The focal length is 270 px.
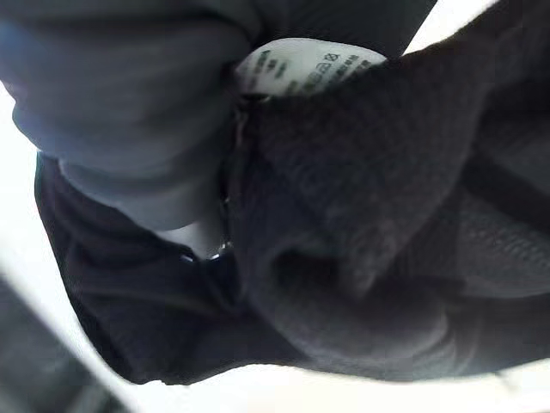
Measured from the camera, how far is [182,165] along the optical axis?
0.242 feet

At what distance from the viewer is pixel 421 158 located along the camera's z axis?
6.7 cm

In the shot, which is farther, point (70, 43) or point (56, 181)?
point (56, 181)

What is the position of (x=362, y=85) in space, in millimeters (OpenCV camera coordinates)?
(25, -34, 69)

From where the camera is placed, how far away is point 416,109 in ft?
0.214

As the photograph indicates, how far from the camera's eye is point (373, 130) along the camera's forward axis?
0.219 feet

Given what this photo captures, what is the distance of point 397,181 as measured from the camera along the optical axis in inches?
2.64

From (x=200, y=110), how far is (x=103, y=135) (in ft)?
0.079

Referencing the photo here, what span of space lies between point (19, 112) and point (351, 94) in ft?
0.264

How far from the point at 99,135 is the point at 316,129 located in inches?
2.11

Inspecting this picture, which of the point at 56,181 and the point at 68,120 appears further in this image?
the point at 56,181

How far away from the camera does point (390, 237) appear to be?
0.079 m

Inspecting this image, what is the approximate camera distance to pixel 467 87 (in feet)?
0.261

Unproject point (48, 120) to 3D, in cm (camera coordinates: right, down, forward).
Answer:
(-5.0, -2.3, 6.3)

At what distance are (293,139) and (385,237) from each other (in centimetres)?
3.7

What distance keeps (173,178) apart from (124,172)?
0.041ft

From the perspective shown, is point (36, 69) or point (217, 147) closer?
point (36, 69)

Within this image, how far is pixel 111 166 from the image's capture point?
71mm

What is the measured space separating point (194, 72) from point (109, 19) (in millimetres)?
18

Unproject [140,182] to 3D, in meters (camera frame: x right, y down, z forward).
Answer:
(-0.033, -0.010, 0.074)

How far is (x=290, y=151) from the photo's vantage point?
0.071 m
